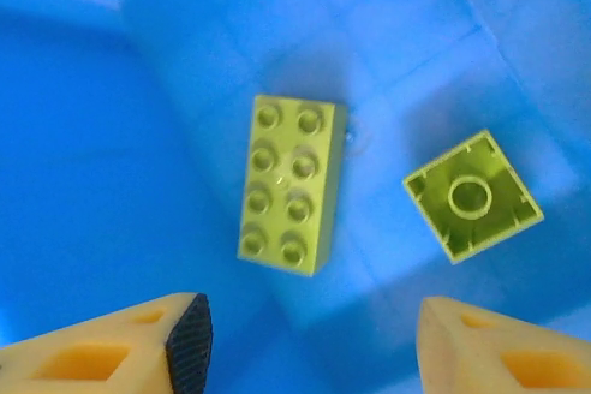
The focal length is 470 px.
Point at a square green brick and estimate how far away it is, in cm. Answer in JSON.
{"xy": [472, 195], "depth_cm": 15.3}
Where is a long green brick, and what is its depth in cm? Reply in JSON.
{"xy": [290, 185], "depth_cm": 18.2}
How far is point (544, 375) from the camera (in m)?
0.070
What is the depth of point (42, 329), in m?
0.115
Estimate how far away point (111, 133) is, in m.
0.173
